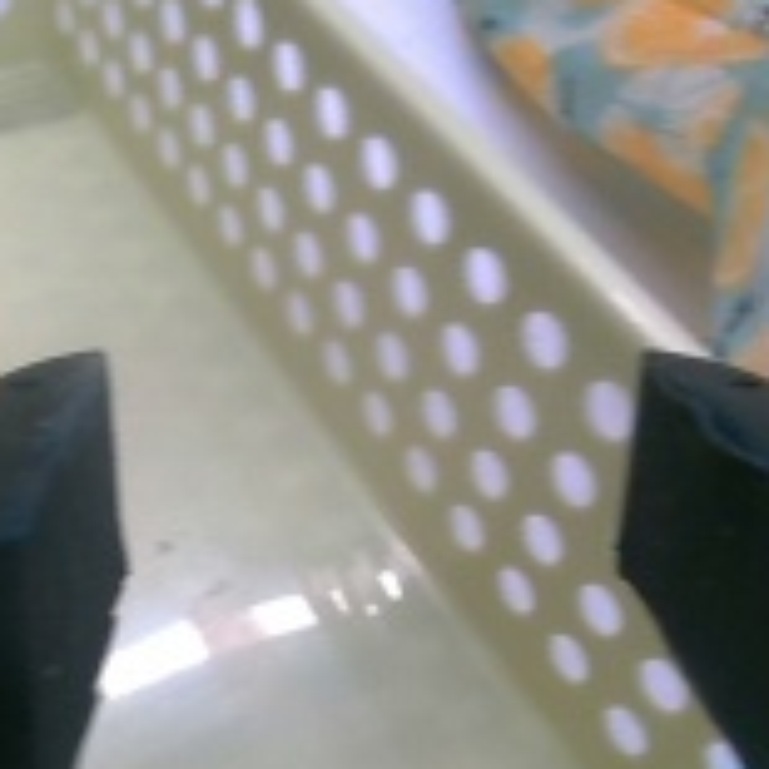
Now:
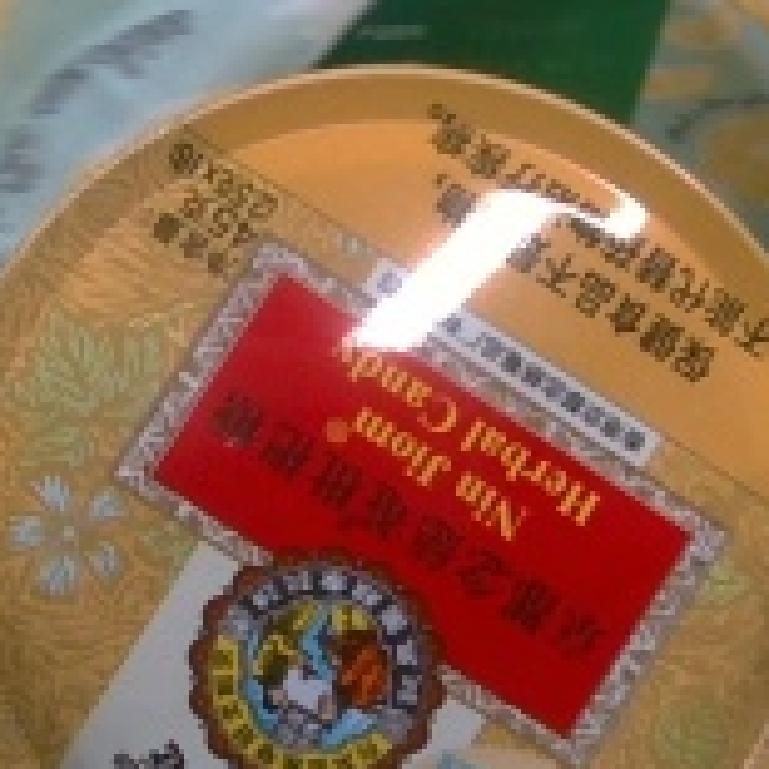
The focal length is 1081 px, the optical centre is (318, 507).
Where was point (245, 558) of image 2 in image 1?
moved
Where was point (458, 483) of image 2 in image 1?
moved
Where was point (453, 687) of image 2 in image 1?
moved
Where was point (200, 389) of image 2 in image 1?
moved
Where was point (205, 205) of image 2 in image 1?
moved
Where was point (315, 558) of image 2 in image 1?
moved
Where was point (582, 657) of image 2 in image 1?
moved
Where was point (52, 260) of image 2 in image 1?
moved
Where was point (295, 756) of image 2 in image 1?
moved
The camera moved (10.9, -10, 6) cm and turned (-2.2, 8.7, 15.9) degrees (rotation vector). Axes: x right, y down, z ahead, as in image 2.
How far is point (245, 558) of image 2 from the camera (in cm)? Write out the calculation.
Match in image 1: it moved, so can't triangulate
Estimated depth ~ 7.2 cm
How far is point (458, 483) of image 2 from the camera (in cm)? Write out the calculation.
Match in image 1: it moved, so can't triangulate
Estimated depth ~ 7.2 cm
